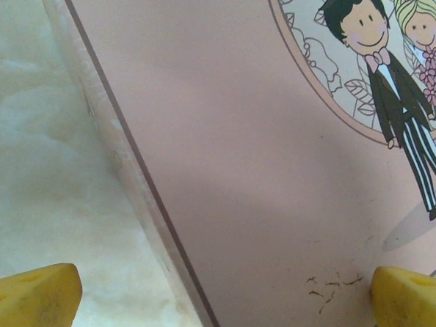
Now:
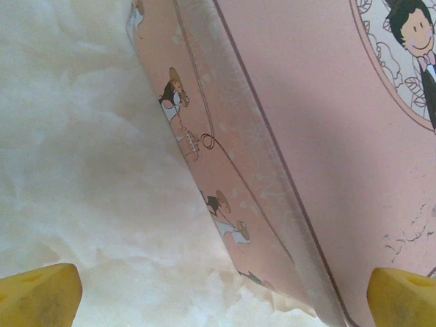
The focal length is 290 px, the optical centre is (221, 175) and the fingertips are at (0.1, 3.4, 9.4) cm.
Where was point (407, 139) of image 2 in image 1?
[349, 157]
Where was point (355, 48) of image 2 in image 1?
[272, 45]
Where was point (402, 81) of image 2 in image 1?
[341, 84]
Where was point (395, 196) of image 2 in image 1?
[326, 228]
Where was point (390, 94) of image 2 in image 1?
[323, 100]
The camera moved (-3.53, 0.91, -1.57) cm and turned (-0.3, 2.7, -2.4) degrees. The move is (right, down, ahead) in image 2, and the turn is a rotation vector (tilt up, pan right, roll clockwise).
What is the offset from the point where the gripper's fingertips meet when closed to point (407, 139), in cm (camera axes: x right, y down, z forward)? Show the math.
Match in image 1: (349, 157)
Lens distortion: small
With the camera's turn undone = (349, 157) rotated by (0.3, -2.7, 2.4) degrees = (334, 161)
Parallax in x = 334 - 407 = -73 px
Pixels from centre = 334 - 221 = 113 px
Depth = (focal length × move right - pixels from centre × move ahead) / parallax = (290 × (-3.53) - 113 × (-1.57)) / (-73) = (-1023.7 - (-177.41)) / (-73) = -846.29 / (-73) = 11.6 cm
Right of the camera = (x - centre x) × depth / focal length = (407 - 221) × 11.6 / 290 = 7.4 cm
Down from the camera = (y - centre y) × depth / focal length = (139 - 175) × 11.6 / 290 = -1.4 cm
Offset = (right, down, depth) - fingertips = (7.4, -1.4, 11.6) - (0.1, 3.4, 9.4) = (7.3, -4.8, 2.2) cm
Between the fingers? no
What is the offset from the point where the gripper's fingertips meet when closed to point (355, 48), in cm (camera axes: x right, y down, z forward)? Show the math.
Match in image 1: (272, 45)
Lens distortion: small
With the camera's turn undone = (272, 45) rotated by (0.3, -2.7, 2.4) degrees = (264, 46)
Parallax in x = 264 - 355 = -91 px
Pixels from centre = 264 - 221 = 43 px
Depth = (focal length × move right - pixels from centre × move ahead) / parallax = (290 × (-3.53) - 43 × (-1.57)) / (-91) = (-1023.7 - (-67.51)) / (-91) = -956.19 / (-91) = 10.5 cm
Right of the camera = (x - centre x) × depth / focal length = (355 - 221) × 10.5 / 290 = 4.9 cm
Down from the camera = (y - centre y) × depth / focal length = (48 - 175) × 10.5 / 290 = -4.6 cm
Offset = (right, down, depth) - fingertips = (4.9, -4.6, 10.5) - (0.1, 3.4, 9.4) = (4.8, -8.0, 1.1) cm
Between the fingers? no
